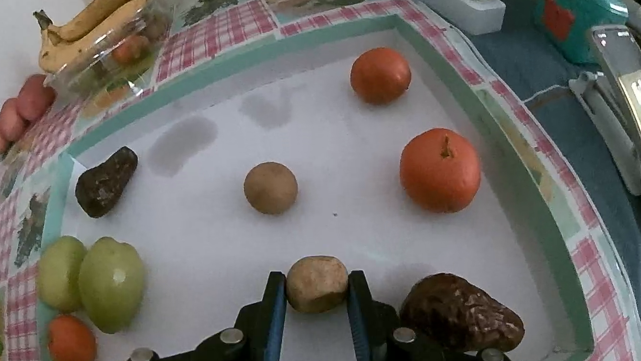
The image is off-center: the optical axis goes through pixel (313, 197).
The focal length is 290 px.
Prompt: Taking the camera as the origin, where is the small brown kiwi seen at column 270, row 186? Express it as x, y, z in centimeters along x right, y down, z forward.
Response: -2.0, -0.9, 13.8

